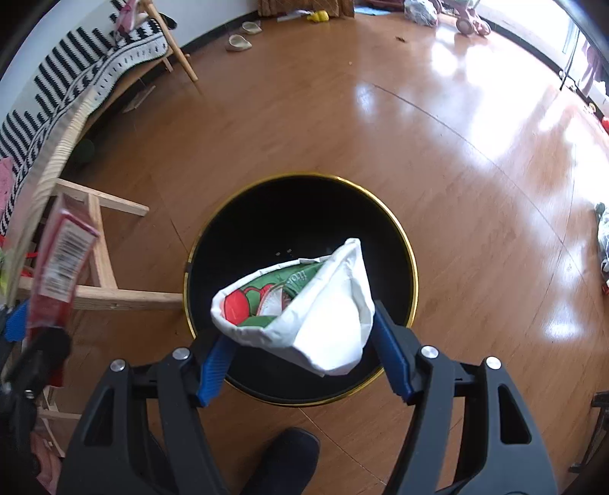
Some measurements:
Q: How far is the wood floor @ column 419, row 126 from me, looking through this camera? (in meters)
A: 0.551
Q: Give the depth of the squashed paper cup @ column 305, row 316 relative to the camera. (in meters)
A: 0.074
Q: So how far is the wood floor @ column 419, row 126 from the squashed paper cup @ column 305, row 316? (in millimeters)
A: 694
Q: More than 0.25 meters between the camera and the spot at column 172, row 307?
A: yes
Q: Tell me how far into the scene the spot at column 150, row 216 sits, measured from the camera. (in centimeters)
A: 62.3
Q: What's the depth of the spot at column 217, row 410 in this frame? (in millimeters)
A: 413
